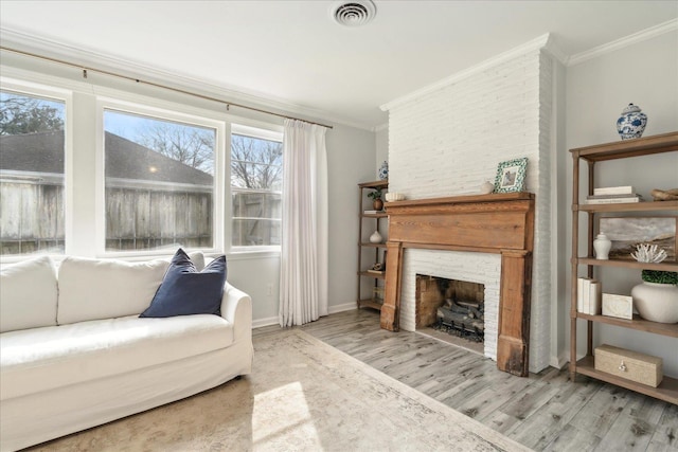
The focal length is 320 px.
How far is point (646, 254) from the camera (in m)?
2.07
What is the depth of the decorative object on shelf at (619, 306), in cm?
219.3
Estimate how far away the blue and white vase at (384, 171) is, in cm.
411.3
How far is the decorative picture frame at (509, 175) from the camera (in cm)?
257.4
